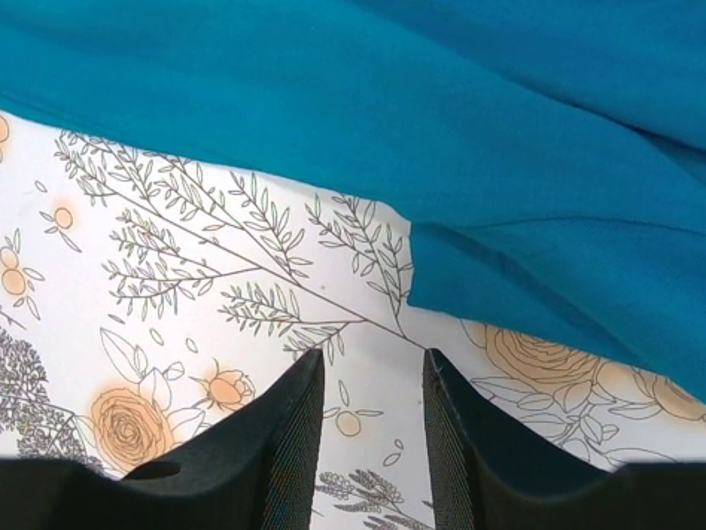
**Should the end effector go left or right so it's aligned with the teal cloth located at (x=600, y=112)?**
right

